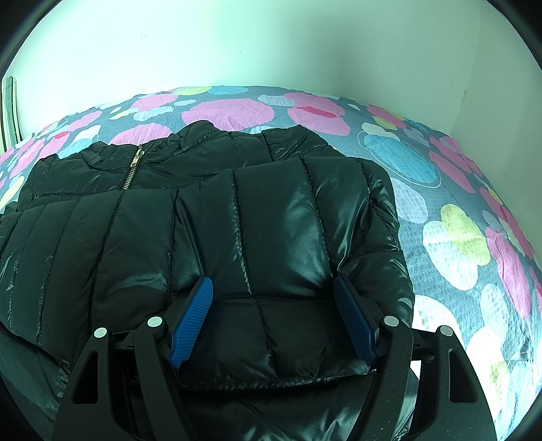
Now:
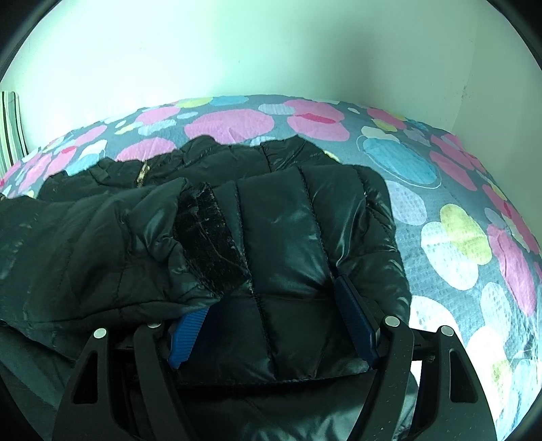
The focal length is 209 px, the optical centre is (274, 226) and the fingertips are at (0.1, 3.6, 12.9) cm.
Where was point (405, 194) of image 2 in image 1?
[406, 192]
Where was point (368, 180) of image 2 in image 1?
[372, 175]
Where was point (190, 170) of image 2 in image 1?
[187, 156]
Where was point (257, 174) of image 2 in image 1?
[258, 163]
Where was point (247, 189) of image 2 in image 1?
[248, 178]
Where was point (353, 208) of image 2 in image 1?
[357, 205]
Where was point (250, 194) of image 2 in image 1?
[251, 185]
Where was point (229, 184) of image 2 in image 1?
[227, 173]
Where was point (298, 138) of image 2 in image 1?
[302, 128]
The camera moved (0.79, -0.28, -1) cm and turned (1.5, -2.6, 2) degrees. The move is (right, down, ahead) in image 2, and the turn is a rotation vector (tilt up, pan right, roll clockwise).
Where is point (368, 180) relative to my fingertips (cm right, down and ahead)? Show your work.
In image 1: (372, 175)
Lens distortion: too large to triangulate
Depth ≈ 15.5 cm
Right of the camera ≈ 7.7 cm
Down from the camera ≈ -3.8 cm
From the fingertips = (right, down, depth) − fingertips = (7.7, -3.8, 15.5) − (0.1, 3.6, 12.9) = (7.6, -7.4, 2.6) cm
Between the fingers? no
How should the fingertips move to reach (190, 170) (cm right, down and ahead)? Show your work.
In image 1: (187, 156)
Lens distortion: too large to triangulate
Depth ≈ 18.3 cm
Right of the camera ≈ -8.1 cm
Down from the camera ≈ -5.4 cm
From the fingertips = (right, down, depth) − fingertips = (-8.1, -5.4, 18.3) − (0.1, 3.6, 12.9) = (-8.2, -9.0, 5.4) cm
Between the fingers? no
